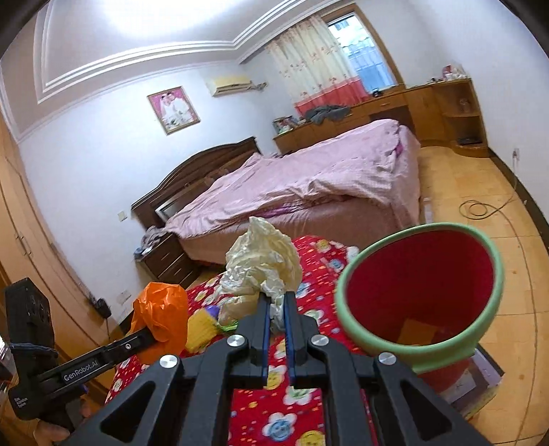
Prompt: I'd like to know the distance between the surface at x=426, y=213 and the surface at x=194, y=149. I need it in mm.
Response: Roughly 2603 millimetres

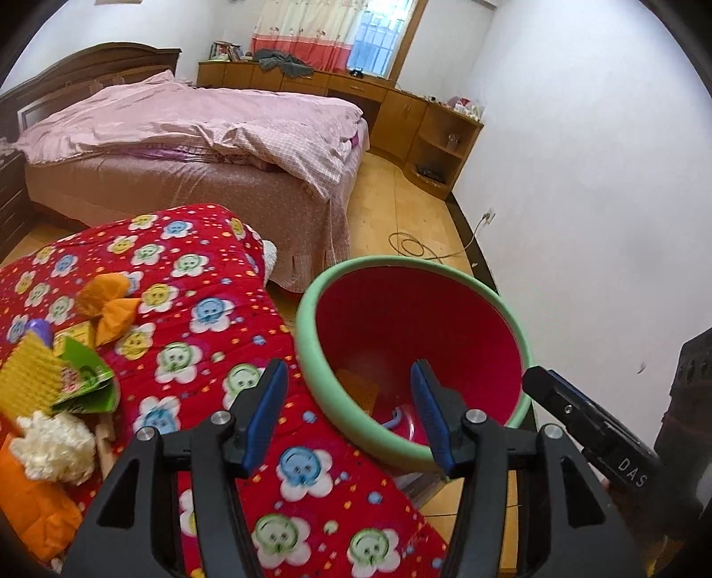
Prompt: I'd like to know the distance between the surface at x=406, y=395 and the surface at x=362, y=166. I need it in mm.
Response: Roughly 2263 millimetres

